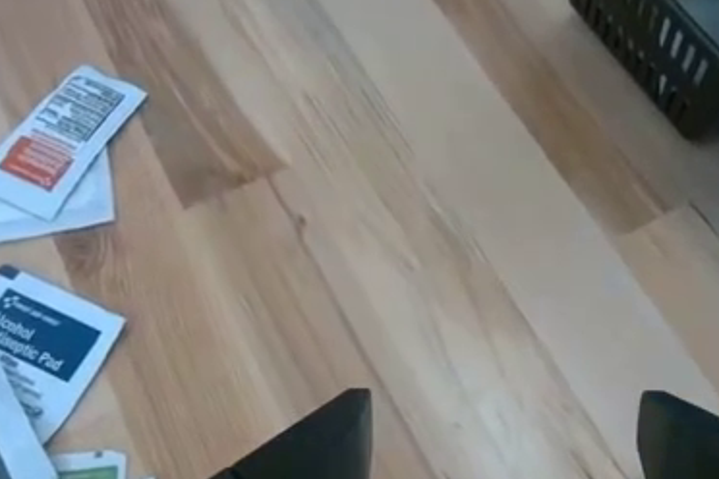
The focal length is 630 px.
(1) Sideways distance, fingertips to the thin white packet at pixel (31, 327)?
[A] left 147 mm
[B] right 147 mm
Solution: [A]
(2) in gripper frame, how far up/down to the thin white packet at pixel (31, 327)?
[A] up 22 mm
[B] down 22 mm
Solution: [B]
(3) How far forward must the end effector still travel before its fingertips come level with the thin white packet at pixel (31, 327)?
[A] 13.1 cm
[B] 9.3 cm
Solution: [B]
